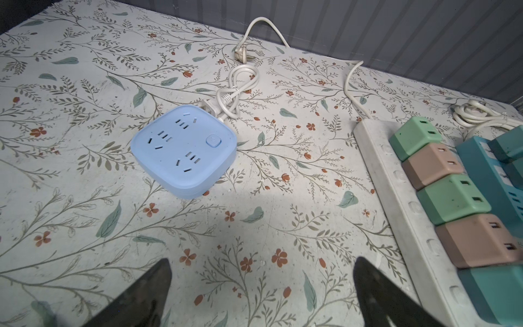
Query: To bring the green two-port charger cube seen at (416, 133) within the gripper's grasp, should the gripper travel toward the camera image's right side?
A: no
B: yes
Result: B
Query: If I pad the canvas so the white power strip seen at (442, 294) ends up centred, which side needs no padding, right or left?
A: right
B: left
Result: B
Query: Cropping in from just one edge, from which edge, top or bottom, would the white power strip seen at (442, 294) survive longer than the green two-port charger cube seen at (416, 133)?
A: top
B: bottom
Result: A
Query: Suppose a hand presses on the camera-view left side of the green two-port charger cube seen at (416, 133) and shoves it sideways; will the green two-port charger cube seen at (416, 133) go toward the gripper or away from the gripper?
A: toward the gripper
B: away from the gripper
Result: B
